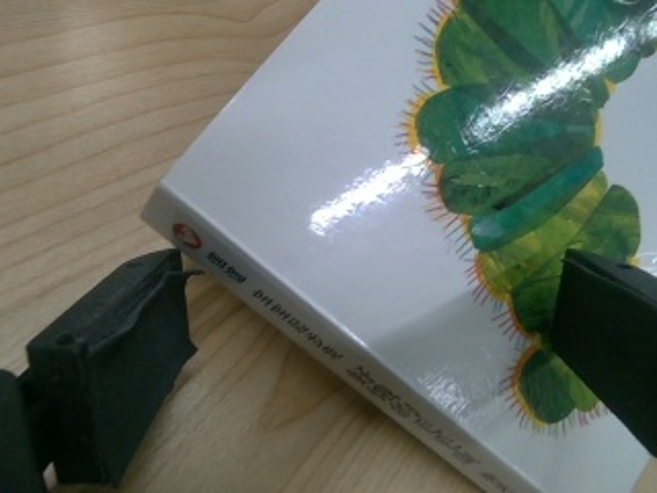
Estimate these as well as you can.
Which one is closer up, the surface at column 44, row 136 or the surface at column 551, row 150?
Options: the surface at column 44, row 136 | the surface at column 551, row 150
the surface at column 551, row 150
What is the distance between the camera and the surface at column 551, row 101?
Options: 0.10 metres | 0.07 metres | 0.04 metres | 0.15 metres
0.10 metres
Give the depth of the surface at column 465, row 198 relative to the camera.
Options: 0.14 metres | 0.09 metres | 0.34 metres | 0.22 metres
0.09 metres
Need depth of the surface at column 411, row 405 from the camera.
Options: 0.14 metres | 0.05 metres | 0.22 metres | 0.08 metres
0.08 metres
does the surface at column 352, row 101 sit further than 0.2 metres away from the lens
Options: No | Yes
No
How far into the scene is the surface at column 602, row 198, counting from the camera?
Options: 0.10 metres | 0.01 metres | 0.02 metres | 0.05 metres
0.10 metres
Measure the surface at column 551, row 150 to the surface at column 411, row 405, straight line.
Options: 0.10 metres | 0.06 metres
0.06 metres
